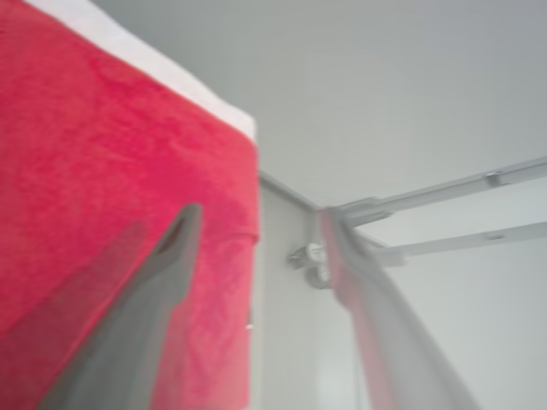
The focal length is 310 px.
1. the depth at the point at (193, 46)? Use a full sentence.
The depth at the point at (193, 46) is 0.472 m.
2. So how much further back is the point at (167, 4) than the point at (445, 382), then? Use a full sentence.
Along the optical axis, the point at (167, 4) is offset behind the point at (445, 382) by 0.356 m.
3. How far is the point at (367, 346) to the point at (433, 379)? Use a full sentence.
The straight-line distance between the point at (367, 346) and the point at (433, 379) is 0.015 m.
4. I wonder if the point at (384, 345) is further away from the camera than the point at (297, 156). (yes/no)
no
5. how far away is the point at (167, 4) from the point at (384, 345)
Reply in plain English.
Straight-line distance, the point at (384, 345) to the point at (167, 4): 0.498 m.
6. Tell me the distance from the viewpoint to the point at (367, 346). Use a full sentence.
The depth of the point at (367, 346) is 0.070 m.
